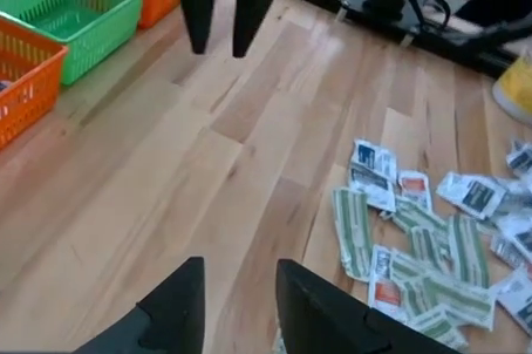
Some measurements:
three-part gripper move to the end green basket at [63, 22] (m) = left: 0.177, up: 0.113, forward: 0.375
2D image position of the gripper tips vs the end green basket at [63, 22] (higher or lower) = lower
